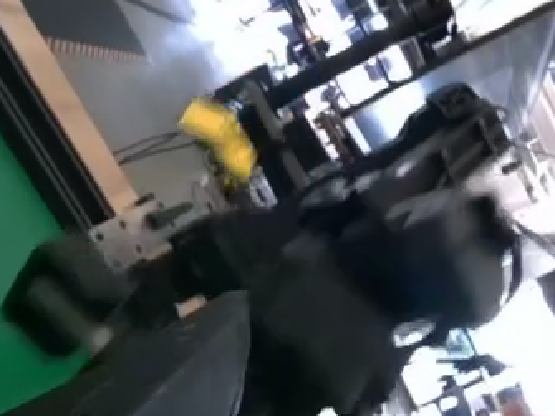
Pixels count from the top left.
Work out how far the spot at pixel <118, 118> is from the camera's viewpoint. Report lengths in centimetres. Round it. 280 cm from the camera.
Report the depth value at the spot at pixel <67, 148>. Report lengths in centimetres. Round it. Estimated at 58 cm.
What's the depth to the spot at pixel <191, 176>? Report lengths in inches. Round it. About 132 in.
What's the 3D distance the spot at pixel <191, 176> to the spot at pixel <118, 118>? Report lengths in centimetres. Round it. About 66 cm, straight-line.
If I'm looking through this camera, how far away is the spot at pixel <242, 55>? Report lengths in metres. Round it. About 4.82 m.
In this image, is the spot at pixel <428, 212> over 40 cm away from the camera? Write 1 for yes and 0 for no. 0
